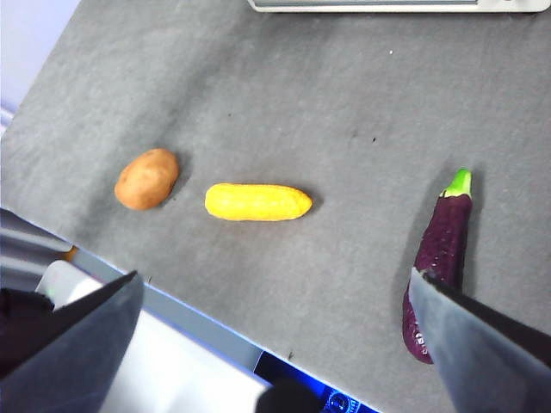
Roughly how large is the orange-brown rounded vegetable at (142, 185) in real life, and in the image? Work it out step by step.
True span: about 9.2 cm
Endpoints: (124, 204), (173, 155)
Span in the image = sqrt((173 - 124)^2 + (204 - 155)^2) = 69 px
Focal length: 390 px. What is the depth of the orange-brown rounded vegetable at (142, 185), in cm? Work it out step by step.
Depth = focal length * true span / span in the image = 390 * 9.2 / 69 = 52.0 cm
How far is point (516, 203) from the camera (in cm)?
35.1
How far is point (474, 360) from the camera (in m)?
0.10
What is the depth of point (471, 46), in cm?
42.0
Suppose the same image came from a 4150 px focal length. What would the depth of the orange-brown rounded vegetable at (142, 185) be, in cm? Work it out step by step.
Depth = focal length * true span / span in the image = 4150 * 9.2 / 69 = 553.3 cm
